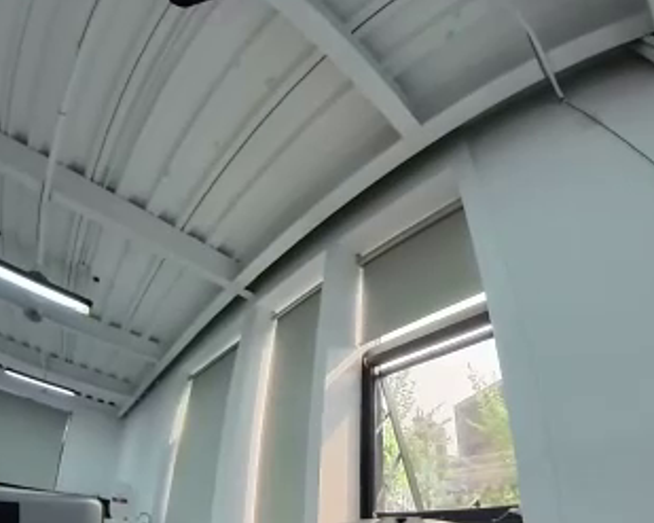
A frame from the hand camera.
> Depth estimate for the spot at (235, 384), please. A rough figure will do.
Looks like 2.1 meters.
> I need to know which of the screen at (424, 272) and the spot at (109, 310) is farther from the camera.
Looks like the spot at (109, 310).
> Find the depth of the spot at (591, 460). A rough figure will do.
About 0.4 meters from the camera.
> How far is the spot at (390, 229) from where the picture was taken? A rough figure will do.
About 1.8 meters.
